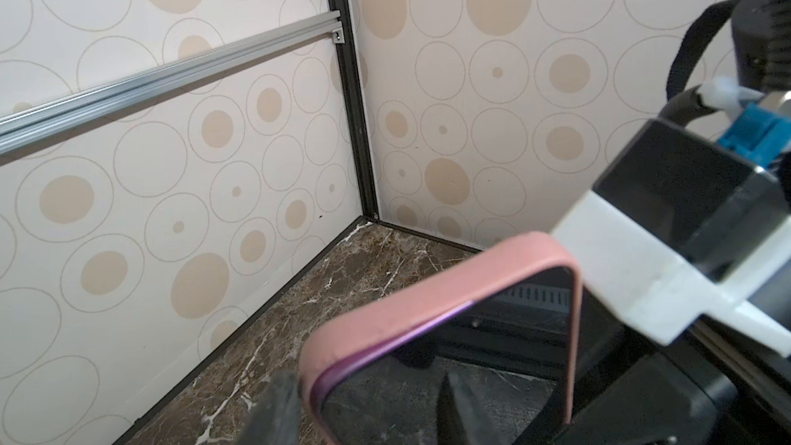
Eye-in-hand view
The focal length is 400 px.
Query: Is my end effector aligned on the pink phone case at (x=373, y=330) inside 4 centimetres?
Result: Yes.
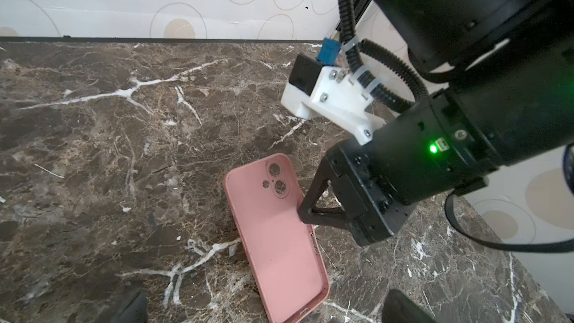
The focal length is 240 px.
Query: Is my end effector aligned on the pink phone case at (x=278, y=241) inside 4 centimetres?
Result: No.
